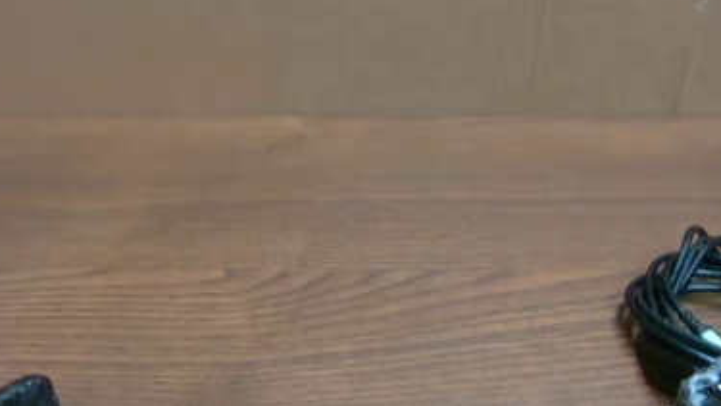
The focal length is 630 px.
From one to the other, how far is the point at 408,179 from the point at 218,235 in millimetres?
159

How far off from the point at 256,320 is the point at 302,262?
0.196 ft

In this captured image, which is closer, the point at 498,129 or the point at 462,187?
the point at 462,187

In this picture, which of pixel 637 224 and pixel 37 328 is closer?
pixel 37 328

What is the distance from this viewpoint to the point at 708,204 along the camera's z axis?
18.35 inches

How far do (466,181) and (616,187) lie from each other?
0.386ft

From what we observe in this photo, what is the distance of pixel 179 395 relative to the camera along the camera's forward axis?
12.53 inches

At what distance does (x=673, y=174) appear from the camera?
0.509 metres

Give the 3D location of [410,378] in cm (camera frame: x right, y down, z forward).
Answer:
(2.6, 9.1, 32.5)

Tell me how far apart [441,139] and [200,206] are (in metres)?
0.225

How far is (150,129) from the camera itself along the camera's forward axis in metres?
0.596

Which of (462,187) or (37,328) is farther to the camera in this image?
(462,187)

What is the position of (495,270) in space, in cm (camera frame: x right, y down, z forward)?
(8.7, 4.3, 40.1)

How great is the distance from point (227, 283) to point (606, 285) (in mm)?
236

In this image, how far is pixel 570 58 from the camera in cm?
58.7

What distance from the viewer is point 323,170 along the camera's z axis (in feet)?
1.710

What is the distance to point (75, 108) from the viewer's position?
62.2 centimetres

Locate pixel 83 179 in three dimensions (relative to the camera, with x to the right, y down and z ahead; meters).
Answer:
(-0.227, -0.019, 0.515)

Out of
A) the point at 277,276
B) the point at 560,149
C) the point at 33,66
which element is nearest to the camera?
the point at 277,276

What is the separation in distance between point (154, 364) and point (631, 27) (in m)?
0.498

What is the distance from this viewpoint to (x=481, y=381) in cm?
32.2

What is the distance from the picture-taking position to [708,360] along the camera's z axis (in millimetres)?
299

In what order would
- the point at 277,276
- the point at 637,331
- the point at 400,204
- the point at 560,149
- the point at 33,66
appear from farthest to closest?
the point at 33,66
the point at 560,149
the point at 400,204
the point at 277,276
the point at 637,331
